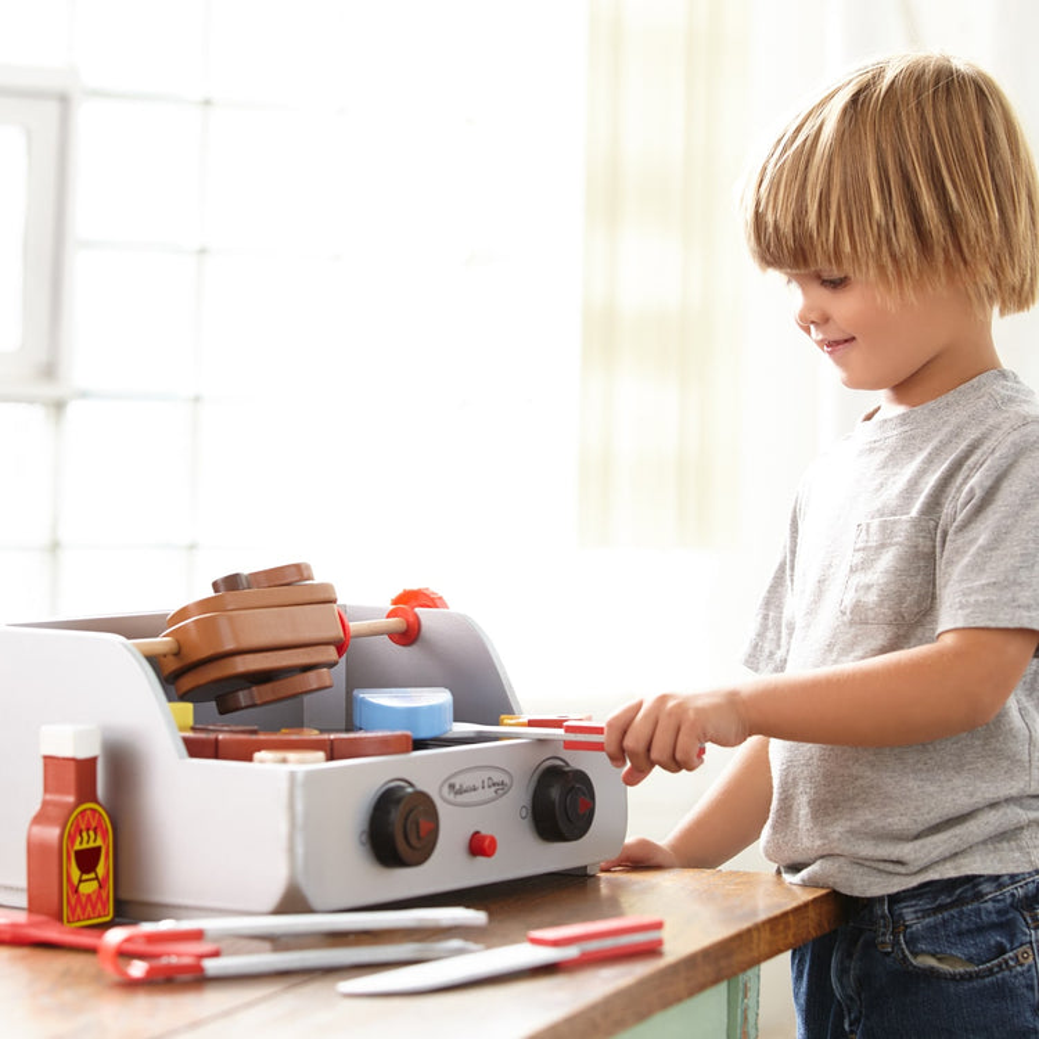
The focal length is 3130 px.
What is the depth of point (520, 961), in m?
1.597
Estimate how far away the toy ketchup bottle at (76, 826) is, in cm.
167.6
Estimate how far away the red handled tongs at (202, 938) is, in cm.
160.5
